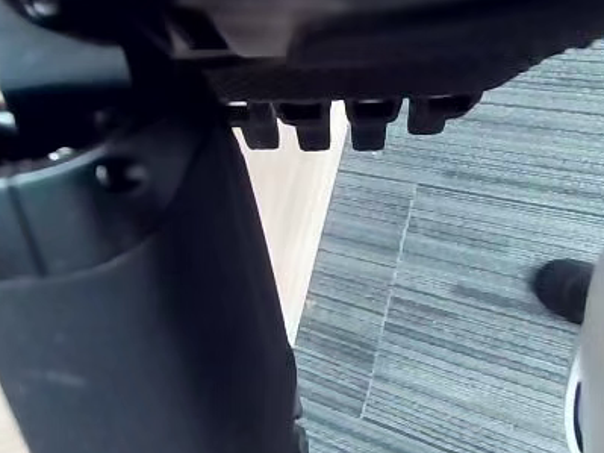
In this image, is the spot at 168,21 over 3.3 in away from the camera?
No.
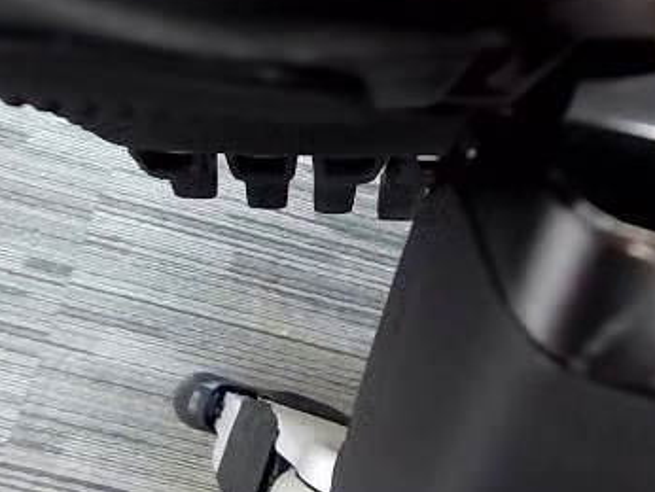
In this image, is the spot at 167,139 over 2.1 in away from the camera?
Yes.
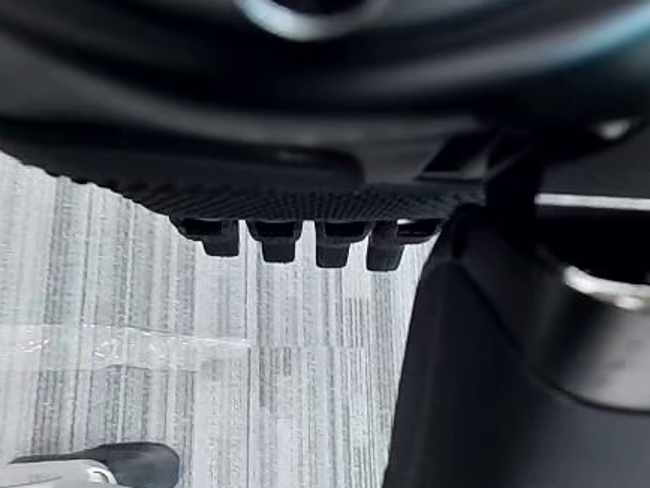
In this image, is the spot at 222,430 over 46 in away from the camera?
No.
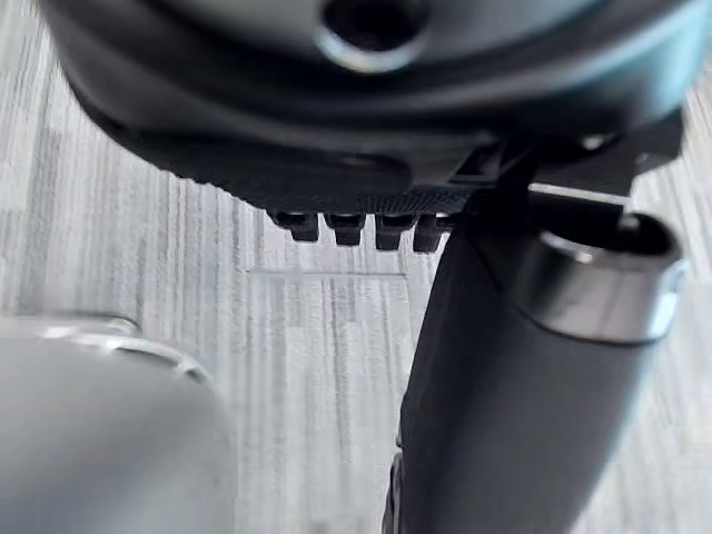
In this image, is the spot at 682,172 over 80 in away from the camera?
No.
